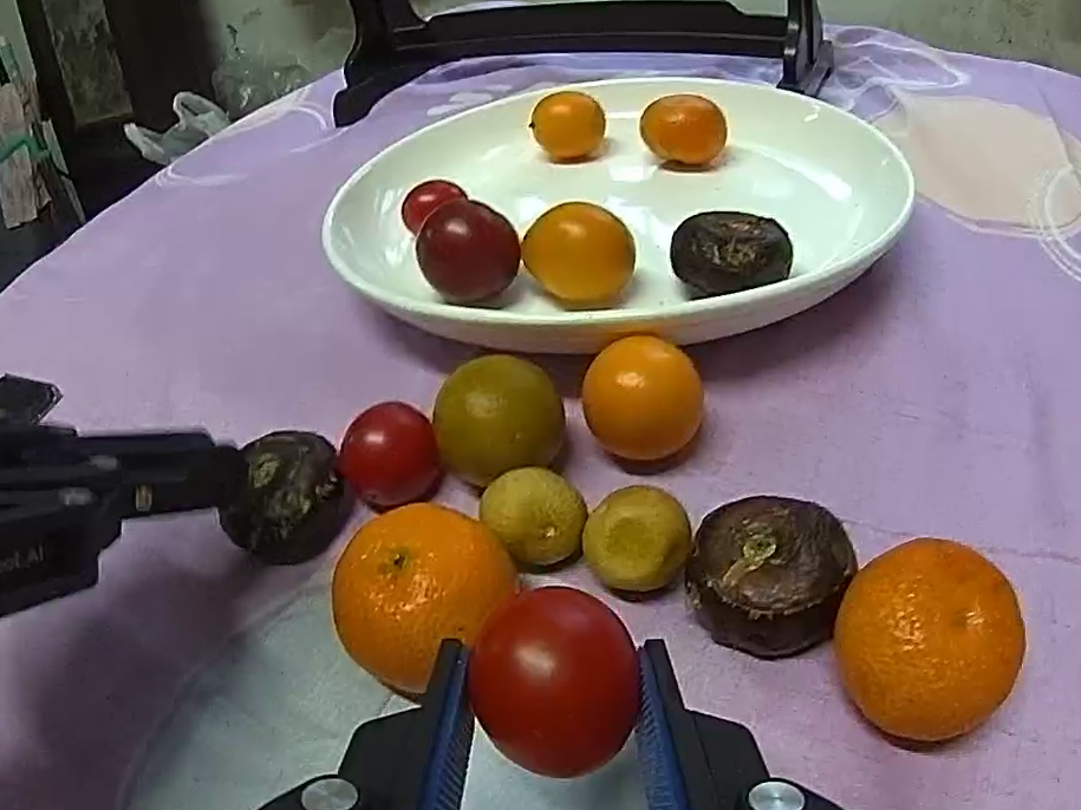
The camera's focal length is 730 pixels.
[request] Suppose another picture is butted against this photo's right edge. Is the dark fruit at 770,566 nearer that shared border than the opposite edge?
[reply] yes
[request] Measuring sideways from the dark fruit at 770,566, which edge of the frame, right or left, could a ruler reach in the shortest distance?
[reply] right
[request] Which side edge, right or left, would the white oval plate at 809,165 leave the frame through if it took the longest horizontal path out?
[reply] left
